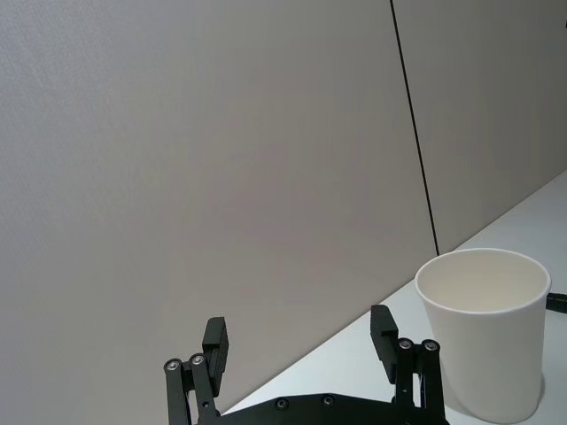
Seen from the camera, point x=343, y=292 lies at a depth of 40.7cm.
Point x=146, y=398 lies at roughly 30.6cm from the camera.
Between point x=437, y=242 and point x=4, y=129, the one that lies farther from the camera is point x=437, y=242.
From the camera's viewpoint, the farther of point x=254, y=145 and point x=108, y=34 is point x=254, y=145.
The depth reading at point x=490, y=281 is 29.2cm.
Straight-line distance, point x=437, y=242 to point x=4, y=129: 48.2cm.
